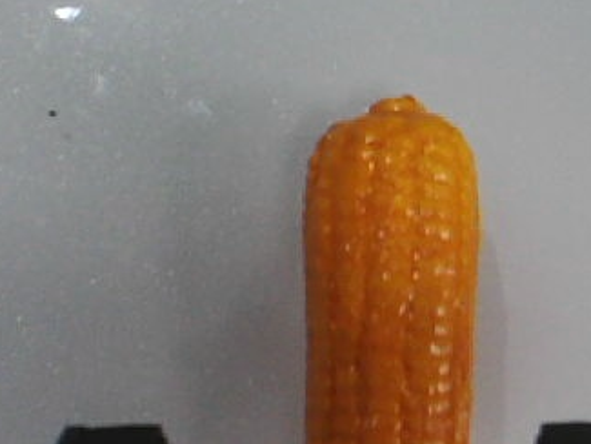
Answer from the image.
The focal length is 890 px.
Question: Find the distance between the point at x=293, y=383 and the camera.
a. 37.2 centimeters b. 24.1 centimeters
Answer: b

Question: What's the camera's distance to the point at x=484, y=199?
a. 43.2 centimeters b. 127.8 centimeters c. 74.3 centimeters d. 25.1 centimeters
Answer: d

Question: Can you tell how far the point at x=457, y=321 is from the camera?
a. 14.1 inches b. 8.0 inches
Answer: b

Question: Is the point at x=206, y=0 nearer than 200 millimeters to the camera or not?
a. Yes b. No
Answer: b

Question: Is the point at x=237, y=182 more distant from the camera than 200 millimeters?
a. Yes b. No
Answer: a

